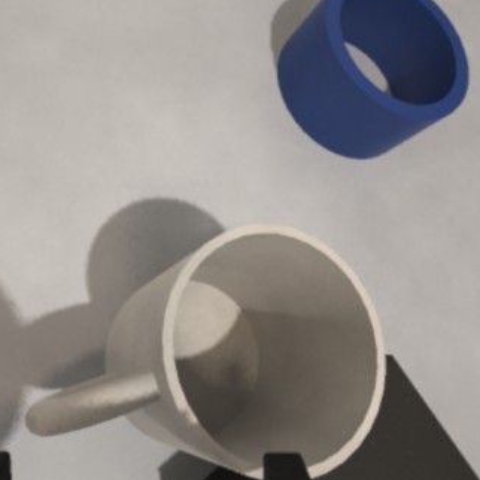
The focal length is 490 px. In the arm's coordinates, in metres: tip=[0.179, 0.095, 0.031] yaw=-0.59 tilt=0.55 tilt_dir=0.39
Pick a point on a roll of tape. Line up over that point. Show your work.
Roll of tape: at (392, 45)
Going straight down, the gripper lands at: (84, 436)
Error right in the image: about 0.176 m
Error up in the image: about 0.223 m
Image right, in the arm's axes = (cos(yaw), sin(yaw)) = (cos(-0.59), sin(-0.59)) = (0.831, -0.556)
Image up, in the arm's axes = (-sin(yaw), cos(yaw)) = (0.556, 0.831)
Move = error right * image right + error up * image up = 0.176 * (0.831, -0.556) + 0.223 * (0.556, 0.831) = (0.270, 0.087) m
Target = tip + move = (0.179, 0.095) + (0.270, 0.087) = (0.449, 0.182) m
Length of the move = sqrt(0.270^2 + 0.087^2) = 0.284 m
Already lined up (within 0.02 m)? 0.284 >= 0.02, so no
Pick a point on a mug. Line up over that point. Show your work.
Mug: at (240, 357)
Going straight down, the gripper lands at: (84, 436)
Error right in the image: about 0.071 m
Error up in the image: about 0.033 m
Image right, in the arm's axes = (cos(yaw), sin(yaw)) = (cos(-0.59), sin(-0.59)) = (0.831, -0.556)
Image up, in the arm's axes = (-sin(yaw), cos(yaw)) = (0.556, 0.831)
Move = error right * image right + error up * image up = 0.071 * (0.831, -0.556) + 0.033 * (0.556, 0.831) = (0.077, -0.012) m
Target = tip + move = (0.179, 0.095) + (0.077, -0.012) = (0.256, 0.083) m
Length of the move = sqrt(0.077^2 + (-0.012)^2) = 0.078 m
Already lined up (within 0.02 m)? 0.078 >= 0.02, so no
